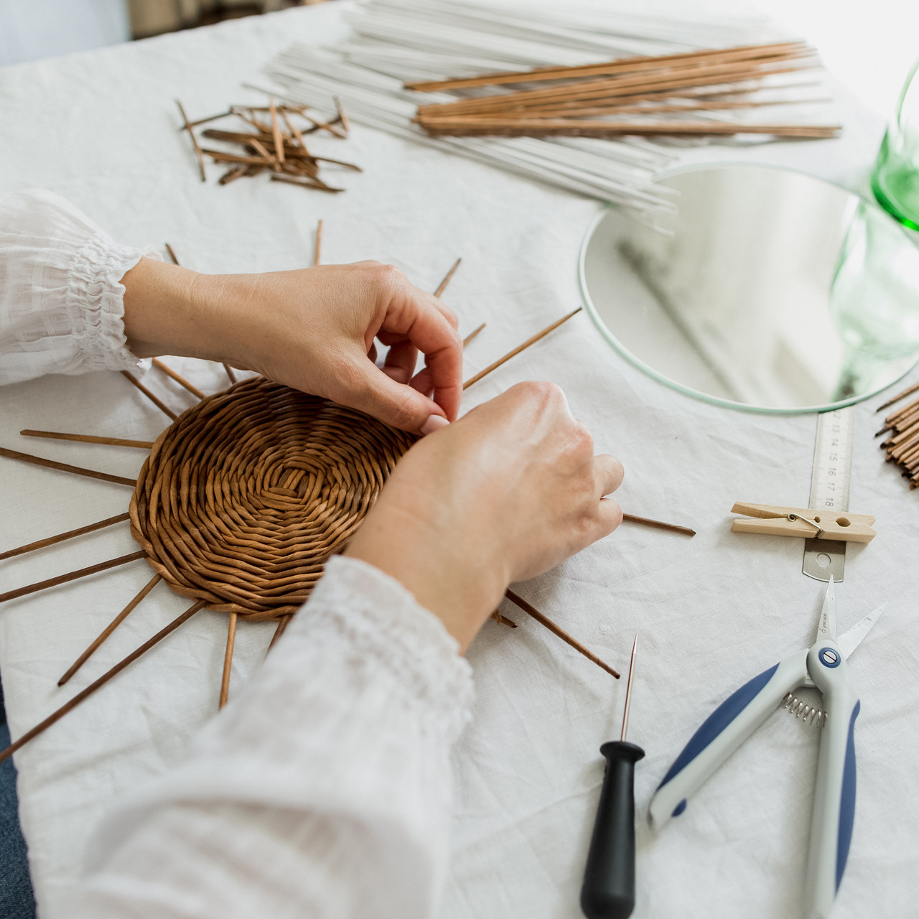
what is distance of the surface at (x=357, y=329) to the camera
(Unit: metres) About 0.460 metres.
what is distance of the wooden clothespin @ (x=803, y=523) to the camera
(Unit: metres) About 0.467 metres.
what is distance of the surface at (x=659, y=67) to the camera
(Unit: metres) About 0.687 metres.
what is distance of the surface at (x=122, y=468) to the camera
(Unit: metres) About 0.463 metres.
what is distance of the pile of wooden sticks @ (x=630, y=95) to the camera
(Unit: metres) About 0.672 metres.
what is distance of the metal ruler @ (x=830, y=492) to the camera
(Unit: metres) About 0.487 metres.
